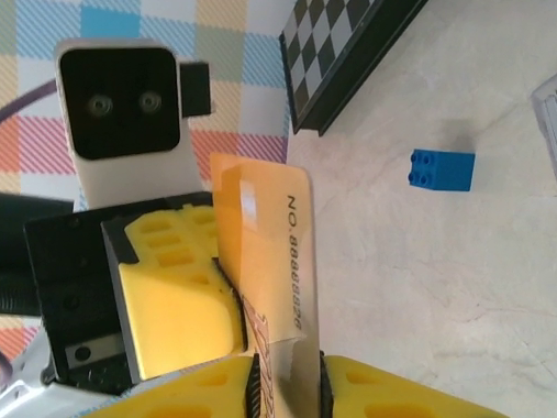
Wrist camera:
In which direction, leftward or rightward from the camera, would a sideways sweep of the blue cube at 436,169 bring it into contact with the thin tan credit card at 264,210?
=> leftward
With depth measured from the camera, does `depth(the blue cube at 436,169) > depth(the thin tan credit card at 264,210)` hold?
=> yes
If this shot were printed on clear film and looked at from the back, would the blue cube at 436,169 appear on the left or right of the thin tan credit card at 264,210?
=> left
